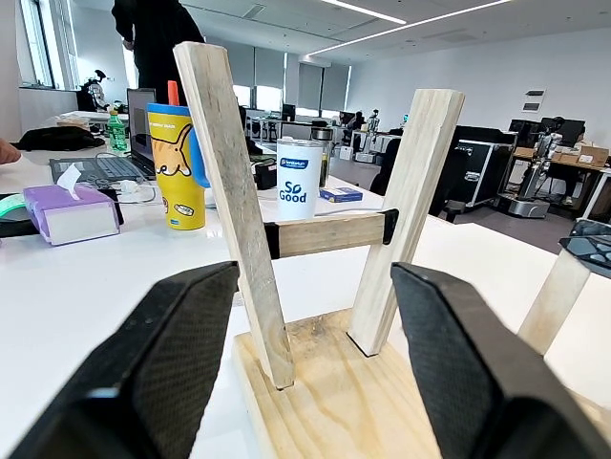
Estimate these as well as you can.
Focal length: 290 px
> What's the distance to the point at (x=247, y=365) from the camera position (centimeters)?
23.4
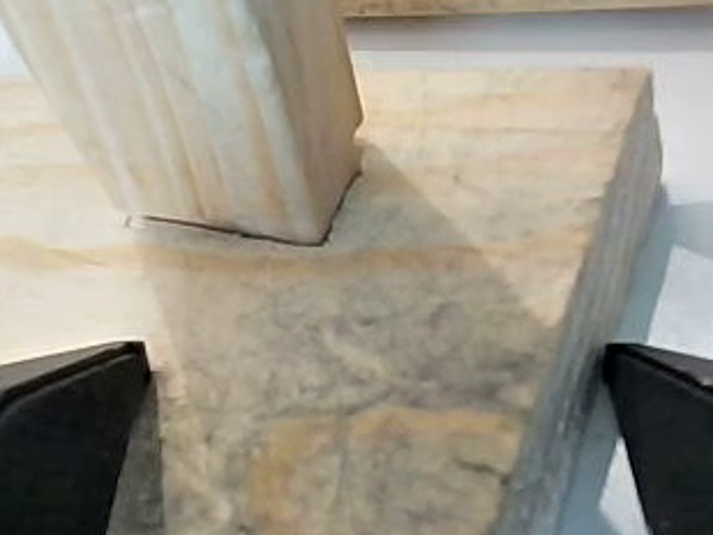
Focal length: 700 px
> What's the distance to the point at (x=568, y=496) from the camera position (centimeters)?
10.1
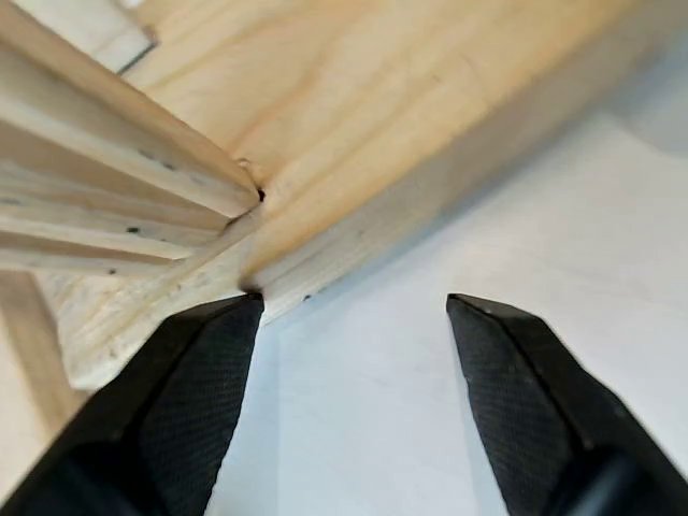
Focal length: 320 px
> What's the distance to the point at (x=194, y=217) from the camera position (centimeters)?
8.5
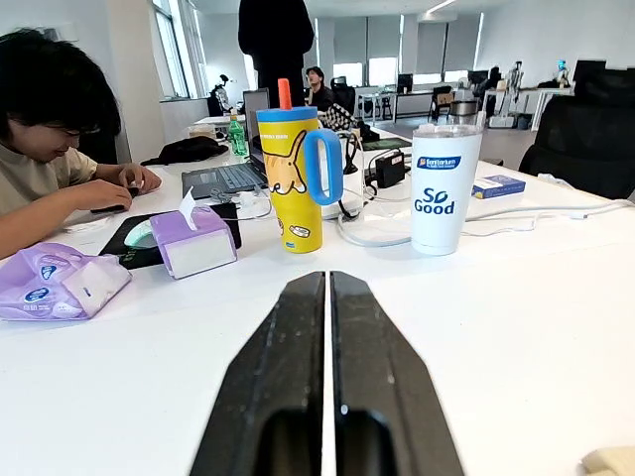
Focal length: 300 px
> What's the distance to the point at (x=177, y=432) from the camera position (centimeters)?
21.8
